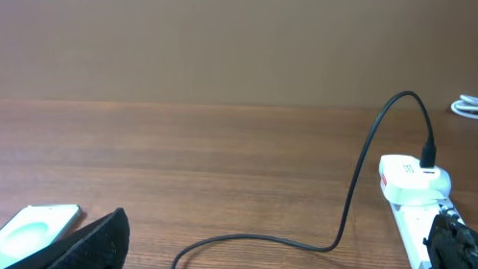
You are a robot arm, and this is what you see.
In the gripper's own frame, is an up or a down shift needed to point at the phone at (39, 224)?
down
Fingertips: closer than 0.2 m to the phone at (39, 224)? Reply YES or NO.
NO
